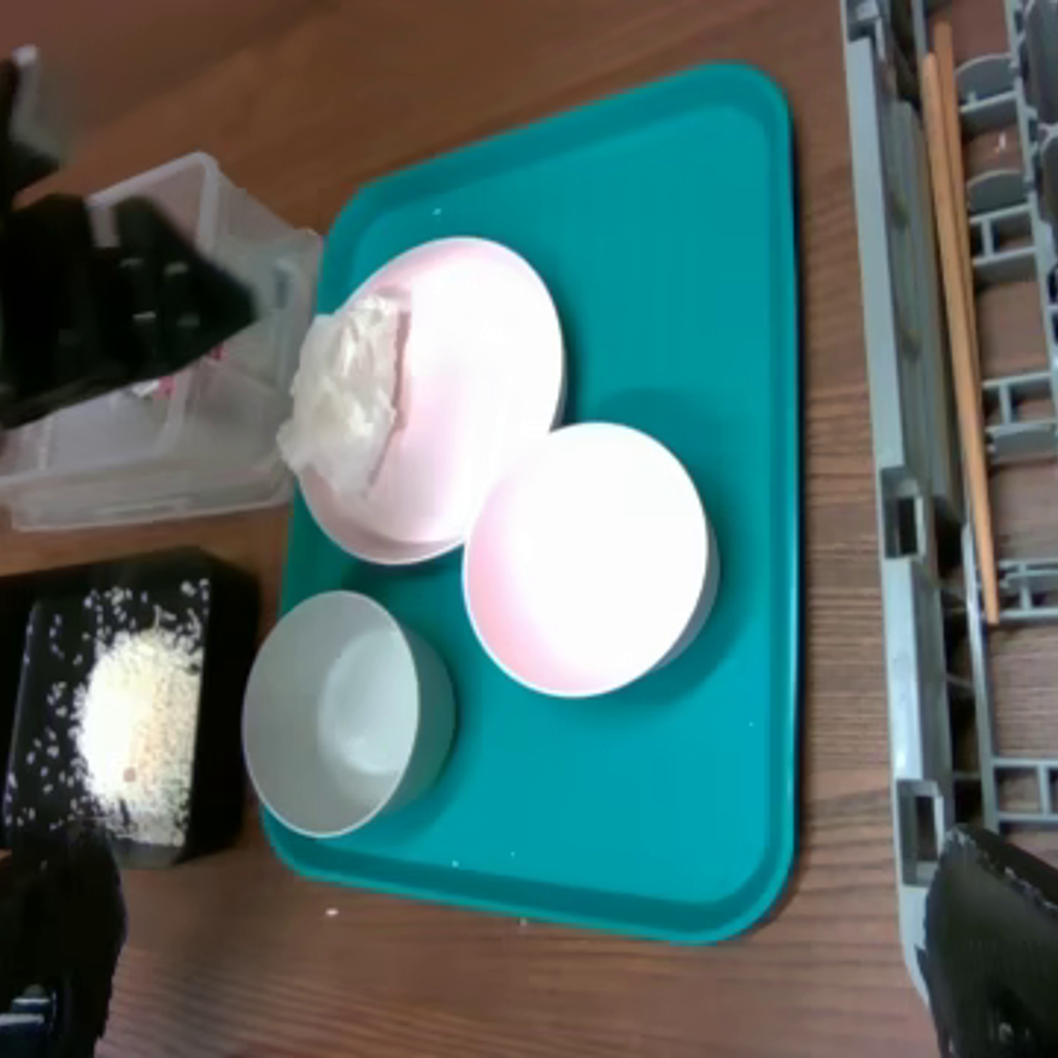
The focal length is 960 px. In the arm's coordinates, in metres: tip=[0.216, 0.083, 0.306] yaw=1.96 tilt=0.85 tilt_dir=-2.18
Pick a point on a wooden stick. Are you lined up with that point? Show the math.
Wooden stick: pixel (936, 83)
Going straight down, the gripper lands at: (916, 811)
Gap right in the image ~ 0.022 m
Gap up in the image ~ 0.291 m
Image right, in the arm's axes = (cos(yaw), sin(yaw)) = (cos(1.96), sin(1.96)) = (-0.379, 0.925)
Image up, in the arm's axes = (-sin(yaw), cos(yaw)) = (-0.925, -0.379)
Move = gap right * image right + gap up * image up = 0.022 * (-0.379, 0.925) + 0.291 * (-0.925, -0.379) = (-0.278, -0.090) m
Goal = tip + move = (0.216, 0.083) + (-0.278, -0.090) = (-0.062, -0.007) m
Distance to move = sqrt((-0.278)**2 + (-0.090)**2) = 0.292 m
Lined up (within 0.02 m)? 0.292 >= 0.02, so no
